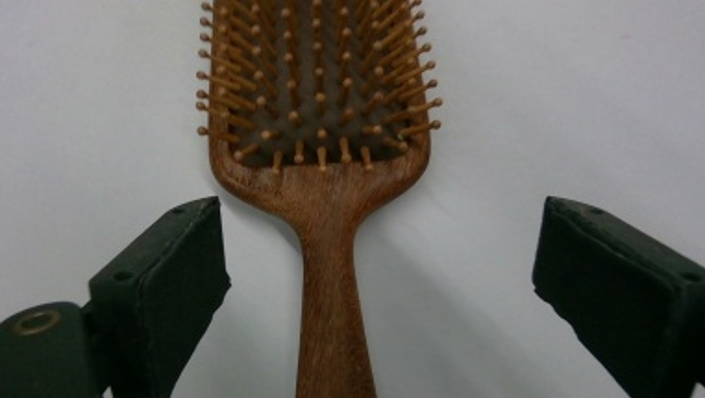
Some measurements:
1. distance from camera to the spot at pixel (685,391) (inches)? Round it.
The depth is 3 in.
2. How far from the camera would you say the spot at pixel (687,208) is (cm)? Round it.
The camera is 17 cm from the spot at pixel (687,208).
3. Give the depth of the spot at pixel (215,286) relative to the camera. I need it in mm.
It's 90 mm away.
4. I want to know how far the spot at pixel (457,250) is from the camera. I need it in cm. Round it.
Estimated at 15 cm.
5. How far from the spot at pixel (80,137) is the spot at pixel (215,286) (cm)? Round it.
About 11 cm.
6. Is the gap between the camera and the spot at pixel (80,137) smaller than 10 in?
Yes.
